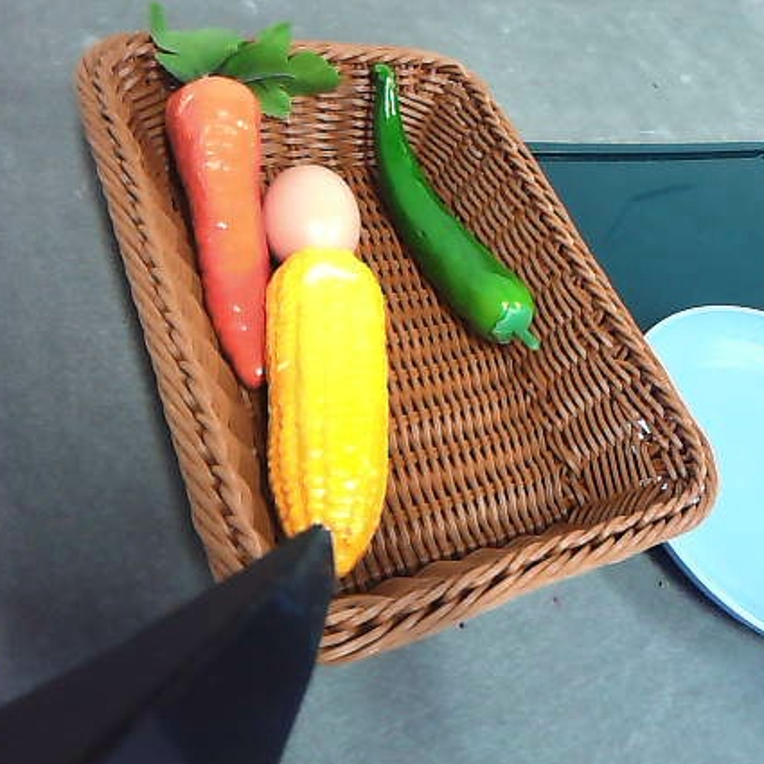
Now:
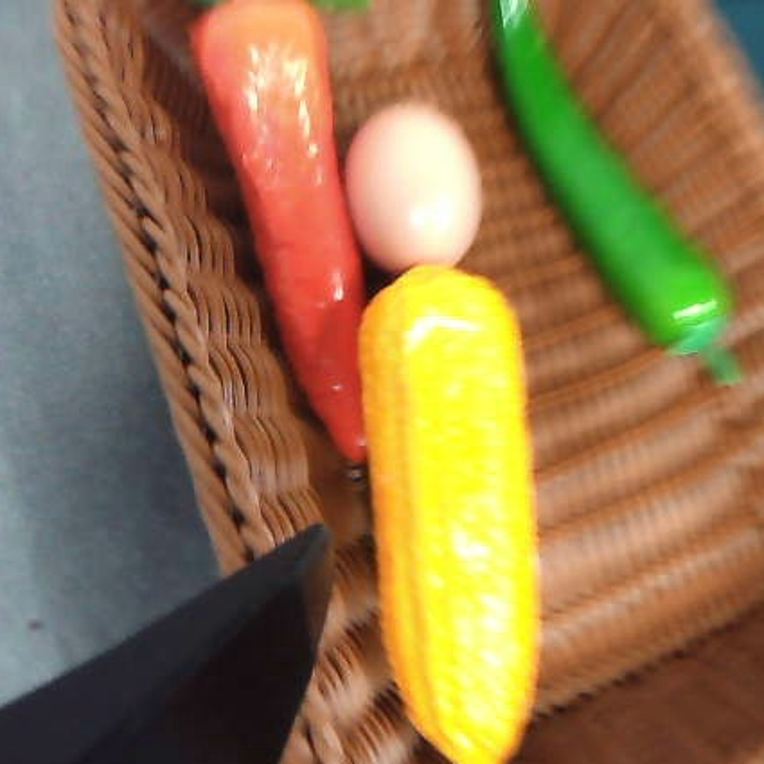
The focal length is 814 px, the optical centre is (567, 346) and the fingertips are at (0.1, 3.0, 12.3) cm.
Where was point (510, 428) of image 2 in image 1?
[376, 342]
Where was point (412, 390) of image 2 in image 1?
[307, 309]
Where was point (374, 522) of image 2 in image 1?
[270, 400]
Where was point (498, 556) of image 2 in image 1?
[363, 417]
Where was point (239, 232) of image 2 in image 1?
[186, 226]
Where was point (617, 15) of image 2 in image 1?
[462, 140]
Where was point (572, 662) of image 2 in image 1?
[415, 542]
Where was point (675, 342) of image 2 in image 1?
[495, 325]
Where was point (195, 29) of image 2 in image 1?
[172, 97]
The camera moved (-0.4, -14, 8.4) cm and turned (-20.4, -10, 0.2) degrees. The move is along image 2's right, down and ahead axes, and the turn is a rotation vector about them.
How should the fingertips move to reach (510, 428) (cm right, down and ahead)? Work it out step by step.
Match in image 1: (376, 342)
Lens distortion: small
With the camera's turn undone = (376, 342) rotated by (20.4, 10, -0.2) degrees = (515, 43)
Disparity in y = 43 - 428 = -385 px
Pixels from centre = 43 - 346 = -303 px
Depth = (focal length · move down - pixels from centre · move ahead) / disparity = (814 · (-14) - (-303) · 8.4) / (-385) = (-11396 - (-2545.2)) / (-385) = -8850.8 / (-385) = 23.0 cm
Right of the camera = (x - centre x) · depth / focal length = (510 - 567) · 23.0 / 814 = -1.6 cm
Down from the camera = (y - centre y) · depth / focal length = (428 - 346) · 23.0 / 814 = 2.3 cm
Offset = (right, down, depth) - fingertips = (-1.6, 2.3, 23.0) - (0.1, 3.0, 12.3) = (-1.7, -0.7, 10.7) cm
Between the fingers? no
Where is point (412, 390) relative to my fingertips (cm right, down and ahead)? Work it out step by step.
Match in image 1: (307, 309)
Lens distortion: small
With the camera's turn undone = (307, 309) rotated by (20.4, 10, -0.2) degrees = (443, 9)
Disparity in y = 9 - 390 = -381 px
Pixels from centre = 9 - 346 = -337 px
Depth = (focal length · move down - pixels from centre · move ahead) / disparity = (814 · (-14) - (-337) · 8.4) / (-381) = (-11396 - (-2830.8)) / (-381) = -8565.2 / (-381) = 22.5 cm
Right of the camera = (x - centre x) · depth / focal length = (412 - 567) · 22.5 / 814 = -4.3 cm
Down from the camera = (y - centre y) · depth / focal length = (390 - 346) · 22.5 / 814 = 1.2 cm
Offset = (right, down, depth) - fingertips = (-4.3, 1.2, 22.5) - (0.1, 3.0, 12.3) = (-4.4, -1.8, 10.2) cm
Between the fingers? no
